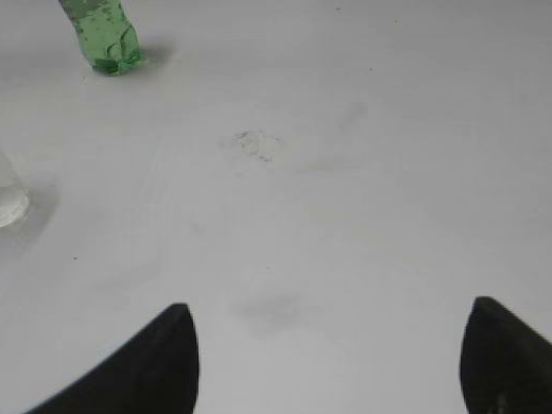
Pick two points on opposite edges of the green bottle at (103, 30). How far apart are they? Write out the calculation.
Physical span ~ 5.5 cm
Edges: (79, 41), (128, 19)
Span in the image = sqrt((128 - 79)**2 + (41 - 19)**2) = 54 px
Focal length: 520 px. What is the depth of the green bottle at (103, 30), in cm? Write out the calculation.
Distance = focal length * physical span / span in the image = 520 * 5.5 / 54 = 53.0 cm
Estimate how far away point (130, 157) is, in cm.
48.8
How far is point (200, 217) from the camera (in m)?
0.436
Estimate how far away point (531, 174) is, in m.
0.440
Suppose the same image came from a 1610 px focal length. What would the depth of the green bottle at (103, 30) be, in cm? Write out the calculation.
Distance = focal length * physical span / span in the image = 1610 * 5.5 / 54 = 164.0 cm
